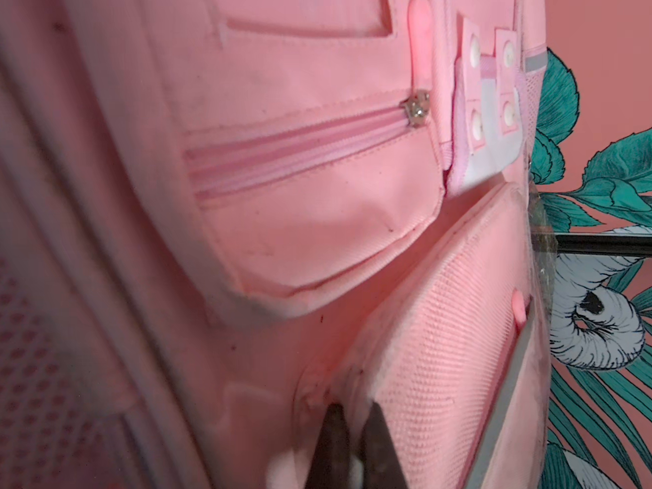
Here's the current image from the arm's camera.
<question>For this image, determine the depth of the spot at (225, 103). Roughly is fine. Reply in plain English.</question>
<answer>The spot at (225, 103) appears at a camera distance of 66 millimeters.</answer>
<question>Please tell me the depth of the spot at (586, 315) as seen from the camera. Roughly is fine. Reply in plain English.</question>
<answer>The spot at (586, 315) is at a depth of 623 millimeters.</answer>
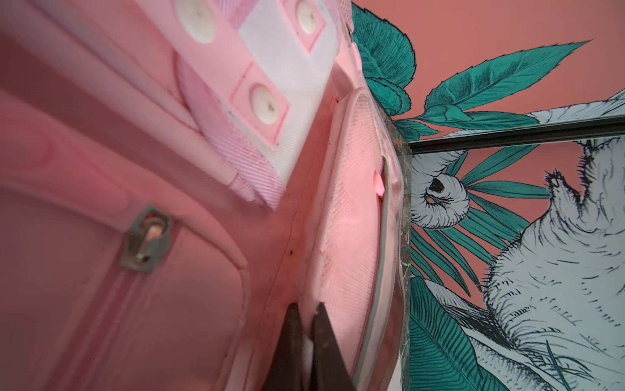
<question>For this image, determine the depth of the spot at (439, 56). Roughly is fine. Reply in plain English.</question>
<answer>The spot at (439, 56) appears at a camera distance of 333 millimeters.</answer>
<question>Please tell me the depth of the spot at (431, 26) as seen from the camera. Roughly is fine. Reply in plain English.</question>
<answer>The spot at (431, 26) is at a depth of 284 millimeters.</answer>
